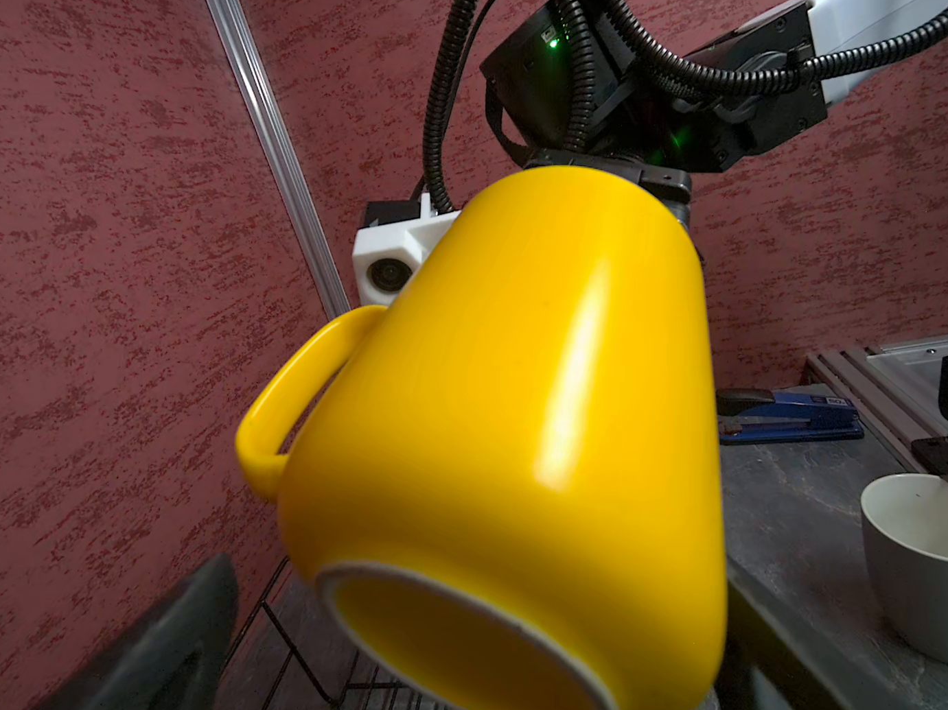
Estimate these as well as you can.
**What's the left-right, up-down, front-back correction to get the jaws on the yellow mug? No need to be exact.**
0.00 metres right, then 0.04 metres up, then 0.02 metres back

